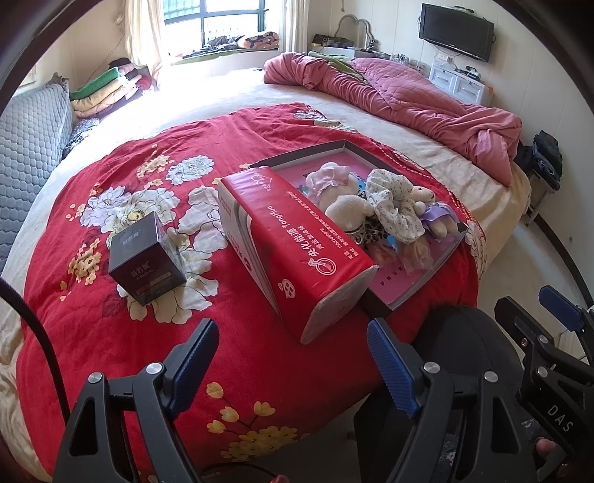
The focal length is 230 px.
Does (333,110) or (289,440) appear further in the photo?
(333,110)

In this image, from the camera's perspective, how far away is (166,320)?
0.23 metres

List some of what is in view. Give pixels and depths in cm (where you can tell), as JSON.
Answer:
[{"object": "red tissue pack", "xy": [297, 256], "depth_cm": 17.4}, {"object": "small dark box", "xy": [145, 256], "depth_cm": 20.6}, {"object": "tray", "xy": [413, 287], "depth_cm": 23.5}, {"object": "grey padded headboard", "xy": [26, 156]}]

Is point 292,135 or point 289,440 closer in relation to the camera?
point 289,440

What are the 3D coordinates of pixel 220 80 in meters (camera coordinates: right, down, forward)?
(-0.491, -1.179, 1.099)

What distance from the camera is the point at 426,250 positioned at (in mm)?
250

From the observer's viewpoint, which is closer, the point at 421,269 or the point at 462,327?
the point at 462,327

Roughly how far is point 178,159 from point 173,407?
521mm

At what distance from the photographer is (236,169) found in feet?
1.30

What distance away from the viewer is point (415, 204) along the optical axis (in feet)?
0.87

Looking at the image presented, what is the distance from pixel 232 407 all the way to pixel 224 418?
1.5 cm

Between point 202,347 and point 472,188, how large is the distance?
0.62m

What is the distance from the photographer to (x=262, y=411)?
0.587 ft

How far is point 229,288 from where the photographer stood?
253 millimetres

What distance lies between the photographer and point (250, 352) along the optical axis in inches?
8.19

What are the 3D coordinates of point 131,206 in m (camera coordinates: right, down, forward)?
(-0.306, -0.101, 0.340)

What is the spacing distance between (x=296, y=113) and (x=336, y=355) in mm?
661

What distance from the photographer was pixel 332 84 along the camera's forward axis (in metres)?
0.75
